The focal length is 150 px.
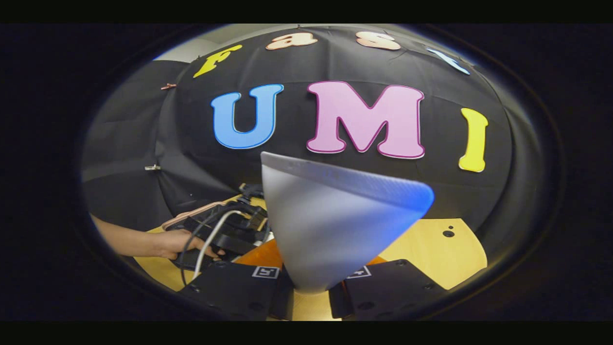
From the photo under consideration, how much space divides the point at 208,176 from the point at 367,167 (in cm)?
68.6

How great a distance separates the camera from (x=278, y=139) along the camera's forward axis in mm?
529

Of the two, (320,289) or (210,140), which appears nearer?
(320,289)

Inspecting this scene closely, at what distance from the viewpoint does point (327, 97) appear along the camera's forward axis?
426 mm

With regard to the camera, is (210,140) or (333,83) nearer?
(333,83)

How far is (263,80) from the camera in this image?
18.31 inches

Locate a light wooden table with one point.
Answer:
(434,245)

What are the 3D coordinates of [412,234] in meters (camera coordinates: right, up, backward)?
(0.387, -0.244, -0.373)

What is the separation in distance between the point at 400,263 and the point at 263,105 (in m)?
0.621

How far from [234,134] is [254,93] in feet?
0.727

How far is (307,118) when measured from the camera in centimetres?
47.7

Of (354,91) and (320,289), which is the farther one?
(354,91)

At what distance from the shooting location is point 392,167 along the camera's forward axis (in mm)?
432

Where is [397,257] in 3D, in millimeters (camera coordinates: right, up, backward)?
(260, -266, -279)

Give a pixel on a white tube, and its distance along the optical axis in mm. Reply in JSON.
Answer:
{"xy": [333, 225], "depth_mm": 50}

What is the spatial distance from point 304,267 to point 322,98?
0.508 metres

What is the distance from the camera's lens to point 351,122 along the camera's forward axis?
429 millimetres

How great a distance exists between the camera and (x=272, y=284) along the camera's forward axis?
0.049m

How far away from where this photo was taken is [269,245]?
10.5 cm
